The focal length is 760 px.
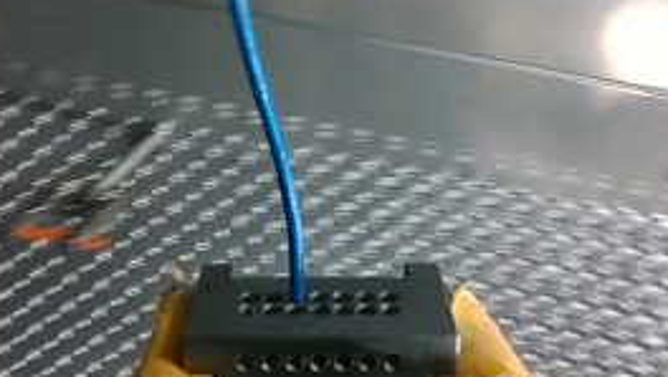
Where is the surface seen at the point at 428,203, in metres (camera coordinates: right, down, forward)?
(0.056, 0.009, 0.450)

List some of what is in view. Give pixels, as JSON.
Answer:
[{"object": "blue cable", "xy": [256, 79]}, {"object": "dark multi-hole connector", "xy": [320, 327]}]

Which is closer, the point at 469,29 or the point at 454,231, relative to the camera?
the point at 469,29

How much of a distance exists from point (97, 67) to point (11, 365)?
0.210 meters

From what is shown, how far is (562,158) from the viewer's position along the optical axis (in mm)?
440

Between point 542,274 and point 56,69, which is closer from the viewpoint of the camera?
point 56,69

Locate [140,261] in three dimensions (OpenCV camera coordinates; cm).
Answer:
(-12.0, 4.5, 46.7)

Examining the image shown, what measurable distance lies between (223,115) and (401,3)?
11.7 centimetres

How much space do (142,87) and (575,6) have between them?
0.241 metres

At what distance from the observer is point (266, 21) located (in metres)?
0.420

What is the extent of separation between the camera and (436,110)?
17.04 inches

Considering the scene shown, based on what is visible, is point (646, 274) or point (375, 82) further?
point (646, 274)

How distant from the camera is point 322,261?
46.3 centimetres

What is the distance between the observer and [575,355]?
477 millimetres

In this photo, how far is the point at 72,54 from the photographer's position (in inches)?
16.87

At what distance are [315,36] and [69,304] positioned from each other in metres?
0.229

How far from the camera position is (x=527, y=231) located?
0.453m

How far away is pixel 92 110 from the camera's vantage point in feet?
1.437
